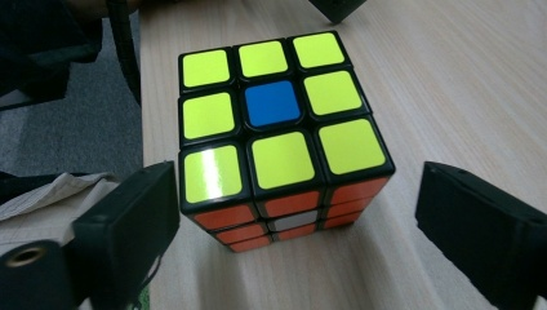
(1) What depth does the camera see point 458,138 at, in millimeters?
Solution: 140 mm.
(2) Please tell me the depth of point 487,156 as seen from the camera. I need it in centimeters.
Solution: 13.4 cm.
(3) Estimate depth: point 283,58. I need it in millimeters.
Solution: 91 mm.
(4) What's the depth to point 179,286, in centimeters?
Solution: 11.5 cm.
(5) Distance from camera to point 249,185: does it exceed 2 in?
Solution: Yes.
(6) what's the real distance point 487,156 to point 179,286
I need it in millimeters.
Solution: 153 mm.
